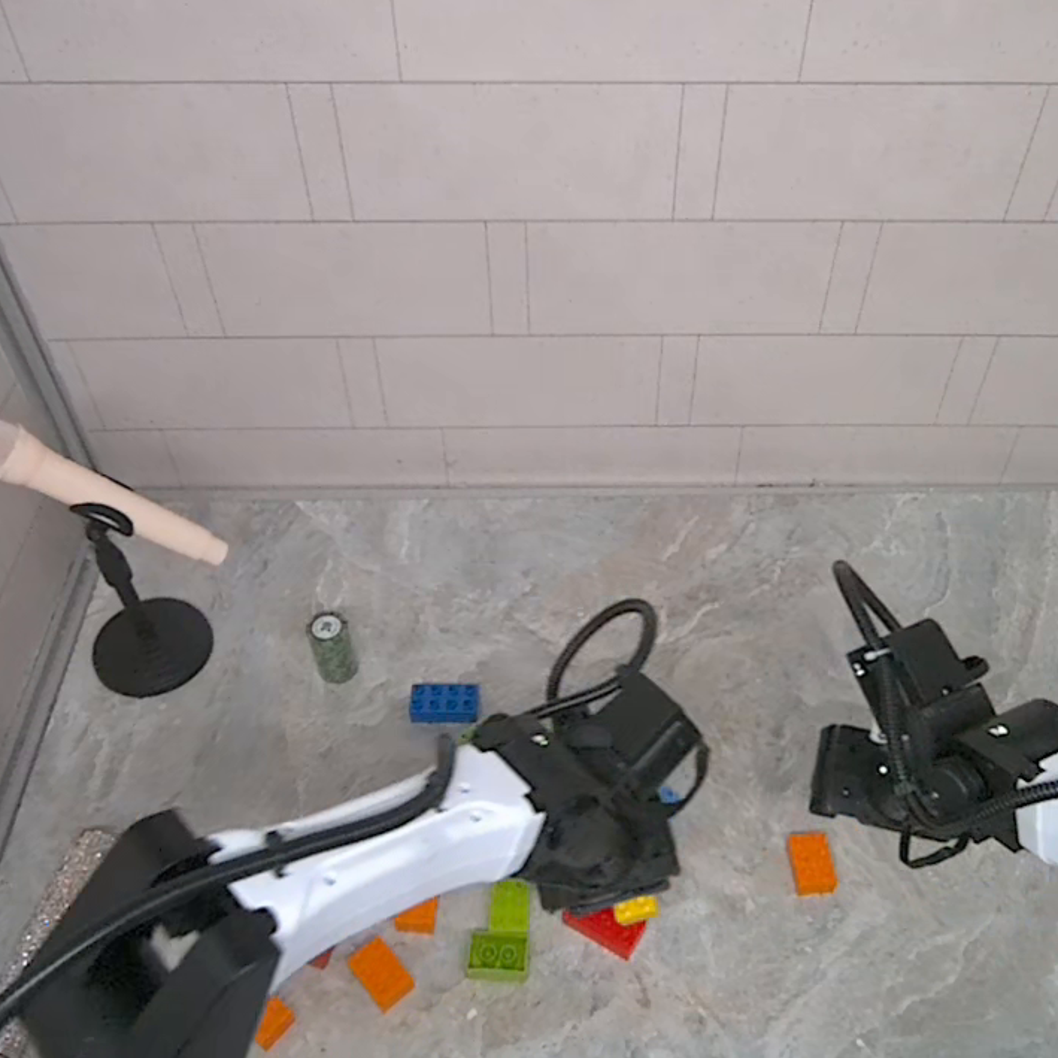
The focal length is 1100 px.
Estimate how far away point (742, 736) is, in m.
1.013
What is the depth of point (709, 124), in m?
0.939
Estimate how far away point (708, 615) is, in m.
1.108
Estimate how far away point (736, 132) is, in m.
0.941
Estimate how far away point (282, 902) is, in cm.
47.5
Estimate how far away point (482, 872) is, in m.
0.577
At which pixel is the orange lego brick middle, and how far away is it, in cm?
(384, 976), 86.2 cm
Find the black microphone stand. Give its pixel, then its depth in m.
(154, 645), 1.059 m
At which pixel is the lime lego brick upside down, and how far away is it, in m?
(494, 952), 0.866 m
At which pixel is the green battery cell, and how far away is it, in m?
(332, 646), 1.014 m
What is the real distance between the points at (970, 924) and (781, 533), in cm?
44.5
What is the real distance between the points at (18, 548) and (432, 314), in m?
0.472
